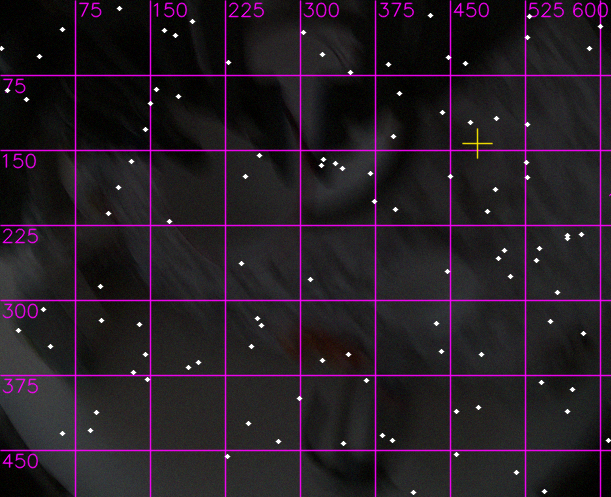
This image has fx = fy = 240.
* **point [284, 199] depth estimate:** 17.0 cm
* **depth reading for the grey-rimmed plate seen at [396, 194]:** 18.4 cm
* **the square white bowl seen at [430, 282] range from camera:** 27.8 cm
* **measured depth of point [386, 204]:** 19.2 cm
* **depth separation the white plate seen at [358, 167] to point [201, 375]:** 26.2 cm
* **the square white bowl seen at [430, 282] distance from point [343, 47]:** 28.9 cm
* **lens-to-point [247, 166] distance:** 17.1 cm
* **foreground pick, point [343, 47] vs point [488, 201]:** point [343, 47]
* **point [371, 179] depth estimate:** 18.8 cm
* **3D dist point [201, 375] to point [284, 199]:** 52.8 cm
